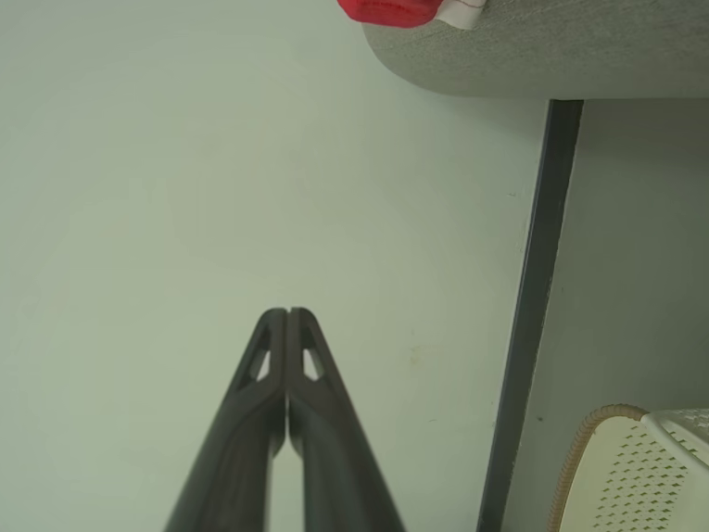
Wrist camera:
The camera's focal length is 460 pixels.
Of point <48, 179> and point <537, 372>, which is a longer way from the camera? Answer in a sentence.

Between point <537, 372> and point <48, 179>, the one that lies farther from the camera is point <537, 372>.

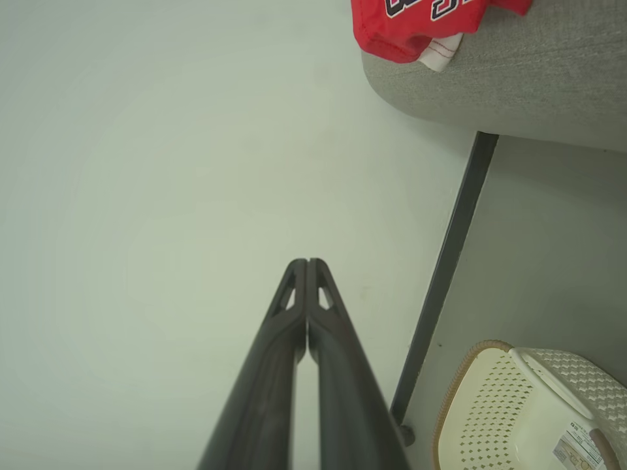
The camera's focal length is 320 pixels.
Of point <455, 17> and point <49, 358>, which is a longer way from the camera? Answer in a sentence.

Between point <49, 358> and point <455, 17>, the one that lies farther from the camera is point <49, 358>.

